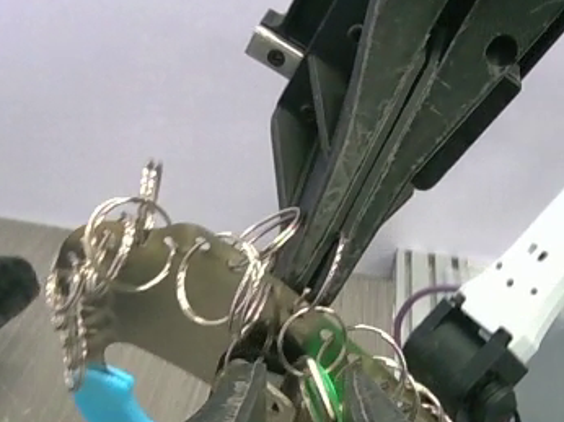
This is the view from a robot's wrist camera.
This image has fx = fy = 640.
sideways alignment to the flat metal plate seen at <188, 279>: 0.03 m left
the flat metal plate seen at <188, 279> depth from viewpoint: 0.15 m
Euclidean distance to the green-tagged key seen at <321, 386> from fingertips: 0.01 m
